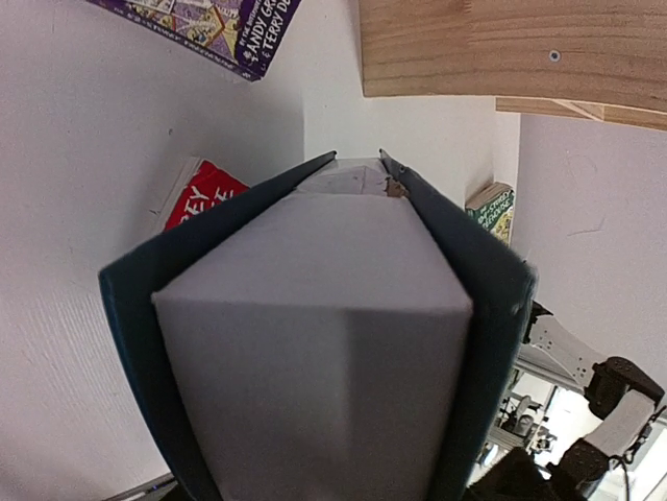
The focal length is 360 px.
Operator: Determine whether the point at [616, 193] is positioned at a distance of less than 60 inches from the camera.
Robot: yes
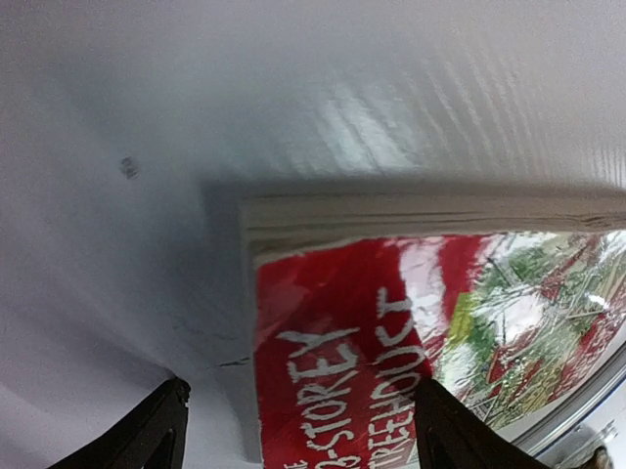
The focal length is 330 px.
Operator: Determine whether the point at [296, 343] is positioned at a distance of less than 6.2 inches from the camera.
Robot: yes
